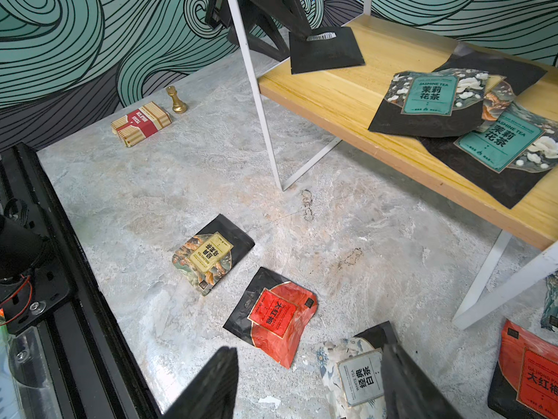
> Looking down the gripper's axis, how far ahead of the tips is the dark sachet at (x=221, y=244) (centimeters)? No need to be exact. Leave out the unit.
22
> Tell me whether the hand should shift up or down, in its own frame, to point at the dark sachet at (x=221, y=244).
down
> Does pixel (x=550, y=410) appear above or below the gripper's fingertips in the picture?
below
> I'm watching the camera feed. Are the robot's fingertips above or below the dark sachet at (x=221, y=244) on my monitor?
below
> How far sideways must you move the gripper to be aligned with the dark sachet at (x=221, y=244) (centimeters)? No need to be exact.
left: 12
